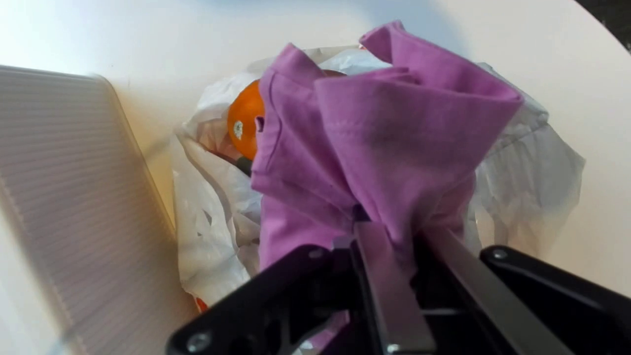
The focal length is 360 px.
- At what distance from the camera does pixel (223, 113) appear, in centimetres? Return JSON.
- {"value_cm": 32.8}
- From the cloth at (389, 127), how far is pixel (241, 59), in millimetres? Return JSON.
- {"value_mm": 272}
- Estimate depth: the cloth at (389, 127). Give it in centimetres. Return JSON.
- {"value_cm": 12.2}
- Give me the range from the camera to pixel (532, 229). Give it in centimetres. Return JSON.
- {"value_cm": 22.6}
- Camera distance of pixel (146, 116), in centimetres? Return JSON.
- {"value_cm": 36.6}
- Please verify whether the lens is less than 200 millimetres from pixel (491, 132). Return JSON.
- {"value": true}
